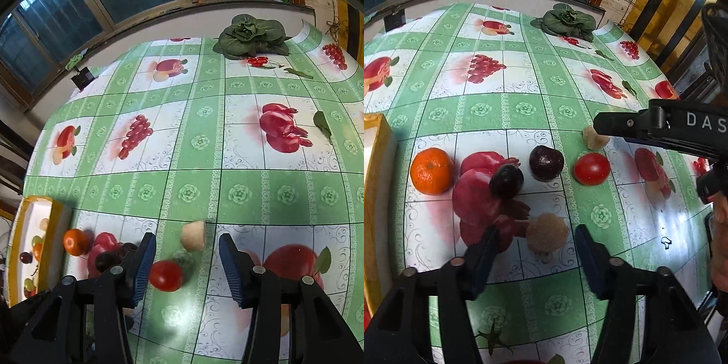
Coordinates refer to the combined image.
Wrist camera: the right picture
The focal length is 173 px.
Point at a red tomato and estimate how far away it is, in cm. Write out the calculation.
Location: (591, 169)
Edge pixels: (591, 152), (591, 185)
Size in the image = 185 − 152 = 33 px
Real size ≈ 2.9 cm
Distance from the camera = focal length × real size / size in the image = 173 × 2.9 / 33 = 15.2 cm
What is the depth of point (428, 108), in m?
0.155
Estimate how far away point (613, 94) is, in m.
0.245
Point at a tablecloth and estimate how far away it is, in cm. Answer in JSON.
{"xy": [500, 109], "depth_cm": 17.3}
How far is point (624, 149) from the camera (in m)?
0.194
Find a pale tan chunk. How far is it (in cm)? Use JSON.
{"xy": [594, 138], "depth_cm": 16.3}
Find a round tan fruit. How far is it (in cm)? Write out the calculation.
Location: (547, 234)
Edge pixels: (527, 245), (564, 222)
Size in the image = √((564 − 527)² + (245 − 222)²) = 44 px
Real size ≈ 3.2 cm
Distance from the camera = focal length × real size / size in the image = 173 × 3.2 / 44 = 12.6 cm
